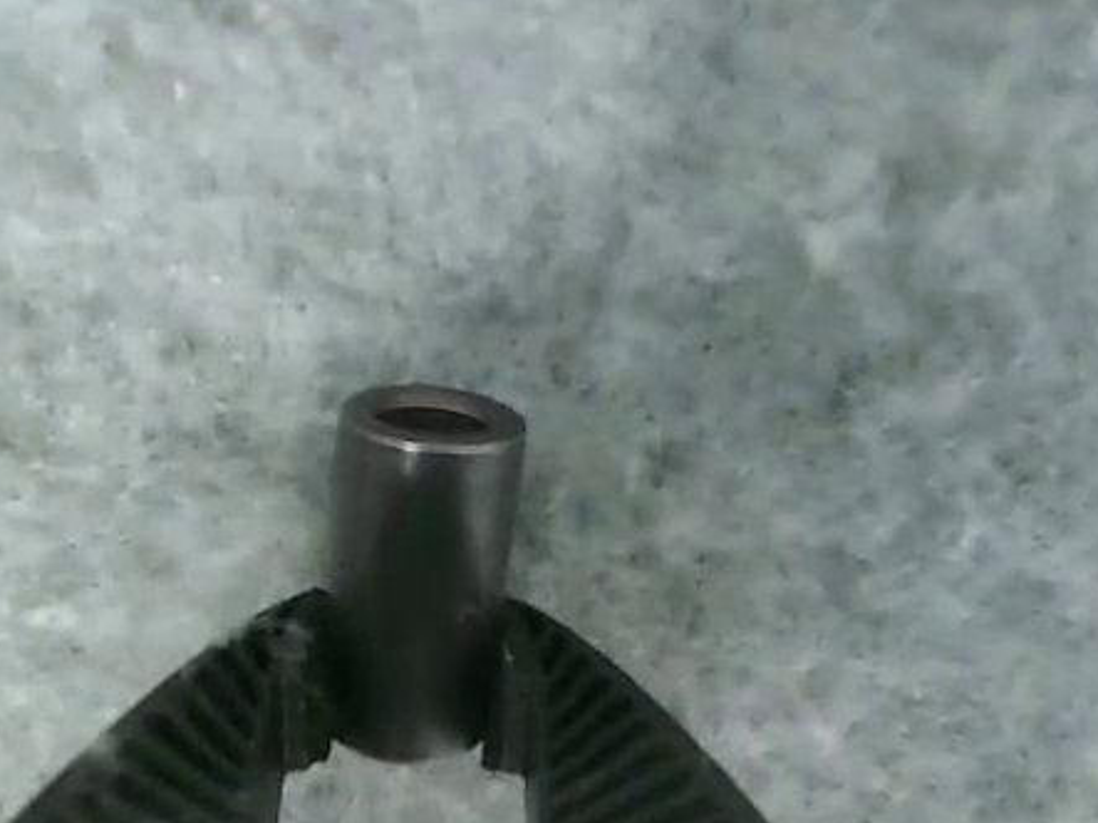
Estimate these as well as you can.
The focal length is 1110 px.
how long is the black sleeve
No need to be exact. Don't use digits. Answer: four centimetres
What does the black sleeve measure across? No need to be exact. Don't use digits. Answer: two centimetres
How far does the camera sit from the black sleeve? No need to be exact. Don't use digits. Answer: eleven centimetres
